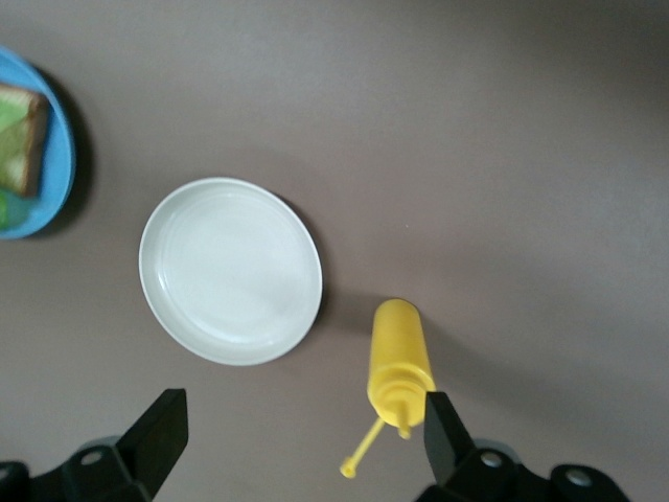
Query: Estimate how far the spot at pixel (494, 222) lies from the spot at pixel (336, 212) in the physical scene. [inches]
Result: 6 in
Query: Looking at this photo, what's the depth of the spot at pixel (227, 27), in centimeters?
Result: 38 cm
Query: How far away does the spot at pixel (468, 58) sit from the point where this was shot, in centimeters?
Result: 36 cm
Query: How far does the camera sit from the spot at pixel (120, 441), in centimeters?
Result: 11 cm
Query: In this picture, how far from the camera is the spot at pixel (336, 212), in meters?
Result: 0.41 m
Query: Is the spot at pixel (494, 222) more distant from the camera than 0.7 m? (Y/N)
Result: N
